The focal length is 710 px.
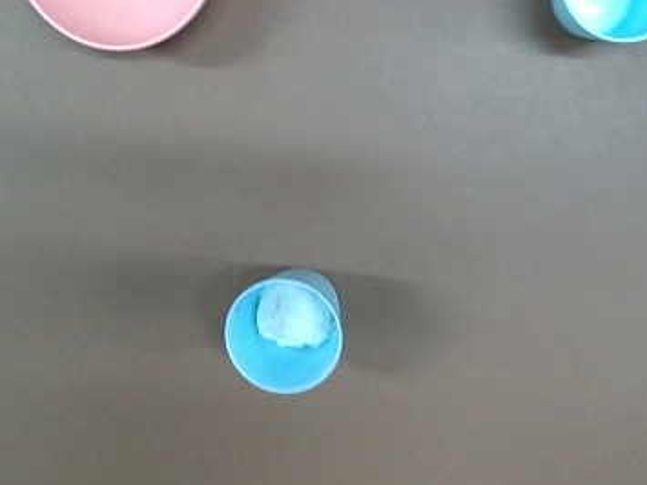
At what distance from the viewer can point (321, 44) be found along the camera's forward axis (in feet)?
1.638

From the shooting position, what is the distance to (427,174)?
0.506m

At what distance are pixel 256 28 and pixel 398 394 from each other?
289 mm

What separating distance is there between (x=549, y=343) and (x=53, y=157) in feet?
1.293

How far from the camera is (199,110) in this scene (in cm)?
51.9

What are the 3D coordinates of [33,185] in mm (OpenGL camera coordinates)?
(-215, 43, -546)

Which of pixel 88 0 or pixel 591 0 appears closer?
pixel 591 0

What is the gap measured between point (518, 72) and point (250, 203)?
0.700 feet

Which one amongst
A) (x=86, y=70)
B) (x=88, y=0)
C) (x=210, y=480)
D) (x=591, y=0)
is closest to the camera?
(x=591, y=0)

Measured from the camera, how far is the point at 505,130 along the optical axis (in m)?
0.493

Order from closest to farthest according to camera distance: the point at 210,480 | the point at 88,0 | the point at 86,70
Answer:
the point at 88,0 → the point at 86,70 → the point at 210,480

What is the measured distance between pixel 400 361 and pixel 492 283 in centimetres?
9.3

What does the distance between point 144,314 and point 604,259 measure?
13.72 inches

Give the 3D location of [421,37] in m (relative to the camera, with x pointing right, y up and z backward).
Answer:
(0.069, 0.142, -0.489)

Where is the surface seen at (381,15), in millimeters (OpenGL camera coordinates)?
(41, 157, -490)

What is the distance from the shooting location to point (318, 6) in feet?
1.624

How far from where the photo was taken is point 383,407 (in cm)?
54.3

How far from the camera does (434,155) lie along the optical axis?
19.80 inches

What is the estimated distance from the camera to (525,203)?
0.500 m

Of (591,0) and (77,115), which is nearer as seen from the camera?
(591,0)

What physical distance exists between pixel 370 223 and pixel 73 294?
0.236 m

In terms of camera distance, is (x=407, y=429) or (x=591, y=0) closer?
(x=591, y=0)

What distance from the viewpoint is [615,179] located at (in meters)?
0.489
